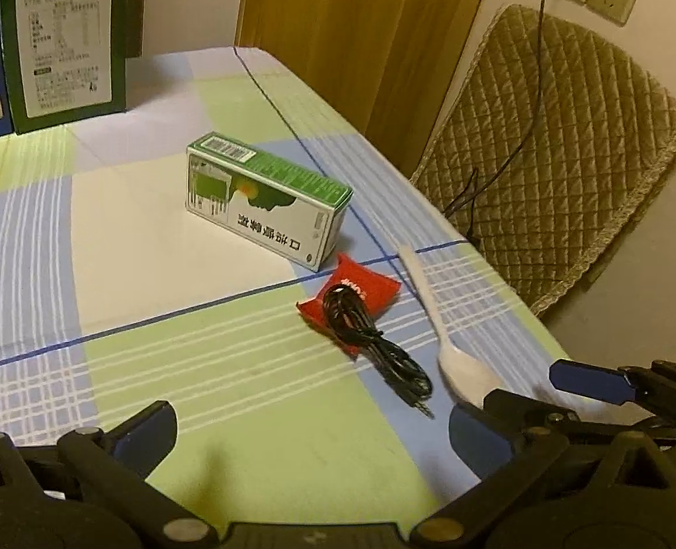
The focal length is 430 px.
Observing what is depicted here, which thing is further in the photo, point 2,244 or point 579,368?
point 2,244

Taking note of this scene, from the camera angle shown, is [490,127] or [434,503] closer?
[434,503]

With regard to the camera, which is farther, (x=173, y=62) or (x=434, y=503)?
(x=173, y=62)

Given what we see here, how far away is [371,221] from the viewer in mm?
359

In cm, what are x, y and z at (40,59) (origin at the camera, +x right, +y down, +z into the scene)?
(-27.8, -21.2, 30.4)

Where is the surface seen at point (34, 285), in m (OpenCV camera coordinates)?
(-0.201, 0.004, 0.237)

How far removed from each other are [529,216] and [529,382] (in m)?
0.528

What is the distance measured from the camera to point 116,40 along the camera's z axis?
0.340m

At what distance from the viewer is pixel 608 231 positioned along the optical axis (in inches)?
23.66

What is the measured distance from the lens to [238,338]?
0.830 feet

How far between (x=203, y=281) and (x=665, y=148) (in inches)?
25.54

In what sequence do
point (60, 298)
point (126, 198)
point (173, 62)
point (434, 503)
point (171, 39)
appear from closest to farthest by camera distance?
point (434, 503), point (60, 298), point (126, 198), point (173, 62), point (171, 39)

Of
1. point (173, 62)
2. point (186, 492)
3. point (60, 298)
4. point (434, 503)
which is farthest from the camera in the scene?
point (173, 62)

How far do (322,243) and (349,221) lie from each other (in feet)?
0.242

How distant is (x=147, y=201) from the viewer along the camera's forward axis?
1.034ft

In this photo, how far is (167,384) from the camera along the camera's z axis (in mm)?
220

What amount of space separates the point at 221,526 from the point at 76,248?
0.211 meters

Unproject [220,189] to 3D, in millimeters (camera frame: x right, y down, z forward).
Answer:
(-81, -60, 291)

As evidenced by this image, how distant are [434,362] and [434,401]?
1.19 inches

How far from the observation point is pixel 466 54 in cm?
82.8

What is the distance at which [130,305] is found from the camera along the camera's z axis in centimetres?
24.8

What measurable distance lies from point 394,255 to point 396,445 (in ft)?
0.514

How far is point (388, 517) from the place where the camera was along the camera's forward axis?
0.196 m
